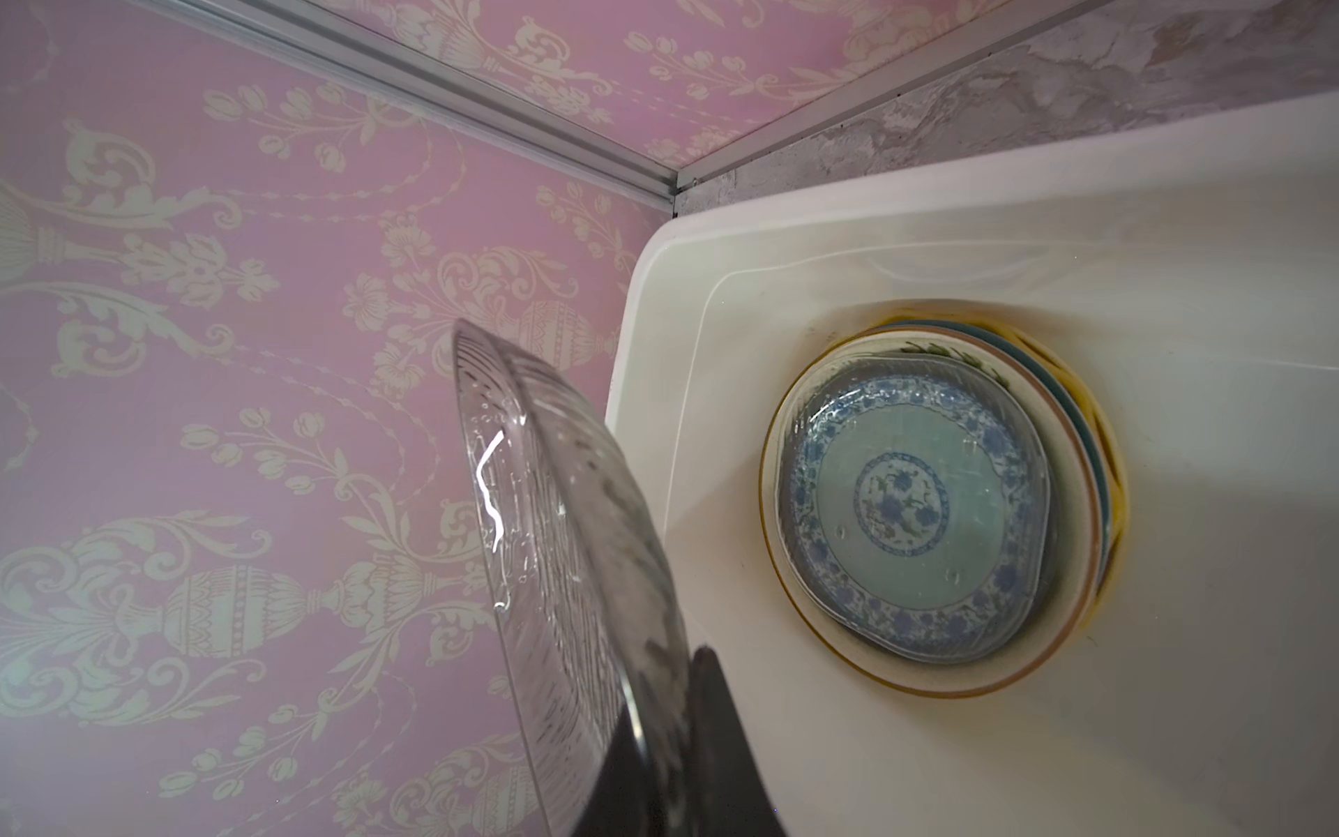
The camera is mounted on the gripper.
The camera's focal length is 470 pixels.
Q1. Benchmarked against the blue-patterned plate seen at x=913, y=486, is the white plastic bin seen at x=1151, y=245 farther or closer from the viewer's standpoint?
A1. Closer.

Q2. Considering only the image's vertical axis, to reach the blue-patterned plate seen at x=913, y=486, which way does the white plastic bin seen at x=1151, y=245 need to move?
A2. Down.

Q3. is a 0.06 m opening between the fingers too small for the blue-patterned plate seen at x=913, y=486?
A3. Yep.

